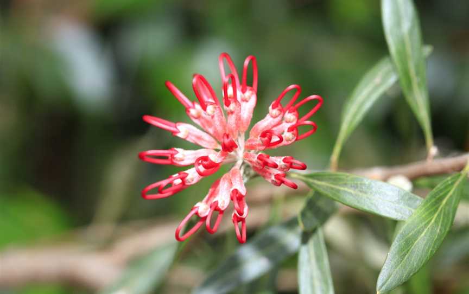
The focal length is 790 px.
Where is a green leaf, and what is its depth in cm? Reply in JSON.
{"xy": [363, 193], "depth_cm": 16.6}
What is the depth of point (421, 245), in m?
0.156
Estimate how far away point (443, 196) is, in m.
0.162
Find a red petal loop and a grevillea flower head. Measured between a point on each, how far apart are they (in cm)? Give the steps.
Red petal loop: pixel (164, 184), depth ≈ 17.2 cm
Grevillea flower head: pixel (228, 144), depth ≈ 16.6 cm
Gap across the image ≈ 1.7 cm
Depth gap = 17.2 - 16.6 = 0.6 cm
Total distance = √(gap across the image² + depth gap²) = √(1.7² + 0.6²) = 1.8 cm
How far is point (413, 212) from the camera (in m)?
0.160
